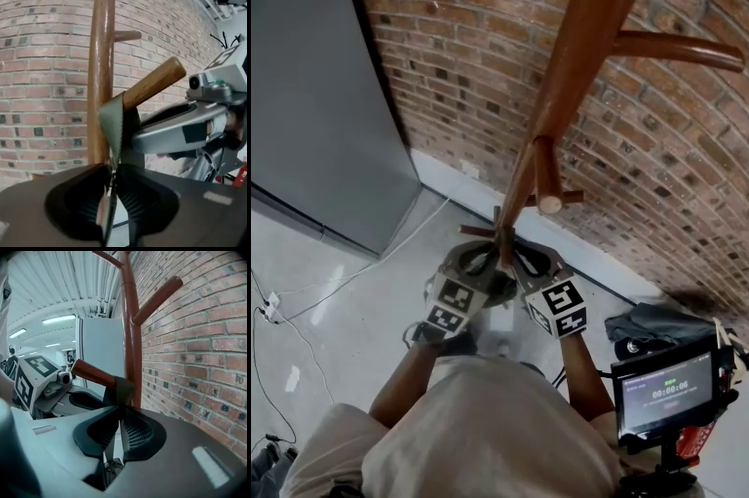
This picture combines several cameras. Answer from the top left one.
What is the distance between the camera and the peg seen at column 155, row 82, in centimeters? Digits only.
7.0
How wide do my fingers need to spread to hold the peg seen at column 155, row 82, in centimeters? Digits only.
1.6
